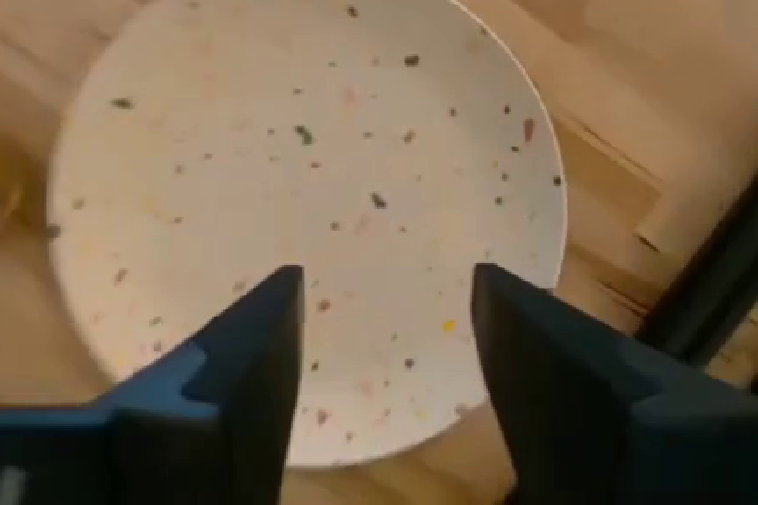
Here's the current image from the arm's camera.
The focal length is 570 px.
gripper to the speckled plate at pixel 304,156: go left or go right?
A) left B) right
A) left
